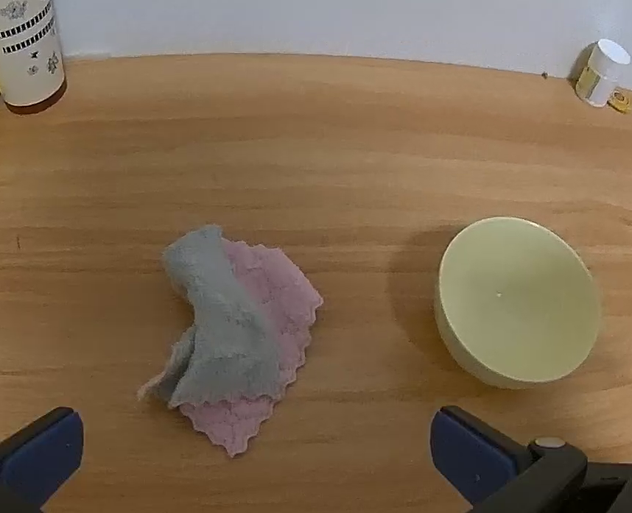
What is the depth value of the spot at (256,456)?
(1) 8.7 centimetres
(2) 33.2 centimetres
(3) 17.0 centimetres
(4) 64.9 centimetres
(2) 33.2 centimetres
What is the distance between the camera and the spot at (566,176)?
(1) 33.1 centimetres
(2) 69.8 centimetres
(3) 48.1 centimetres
(3) 48.1 centimetres
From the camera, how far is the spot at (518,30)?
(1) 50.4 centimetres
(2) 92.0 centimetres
(1) 50.4 centimetres
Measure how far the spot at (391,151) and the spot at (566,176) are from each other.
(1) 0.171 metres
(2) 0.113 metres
(1) 0.171 metres
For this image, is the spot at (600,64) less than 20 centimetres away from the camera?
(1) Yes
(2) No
(2) No
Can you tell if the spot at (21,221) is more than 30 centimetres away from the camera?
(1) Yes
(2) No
(1) Yes
